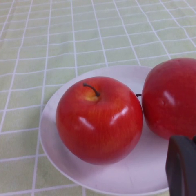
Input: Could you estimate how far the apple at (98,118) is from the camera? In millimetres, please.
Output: 200 mm from the camera.
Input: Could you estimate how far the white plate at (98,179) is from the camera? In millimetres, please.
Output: 234 mm from the camera.
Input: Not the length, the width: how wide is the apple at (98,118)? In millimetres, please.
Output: It measures about 78 mm.
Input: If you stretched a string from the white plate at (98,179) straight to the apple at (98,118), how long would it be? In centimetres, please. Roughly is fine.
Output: Straight line: 7 cm.
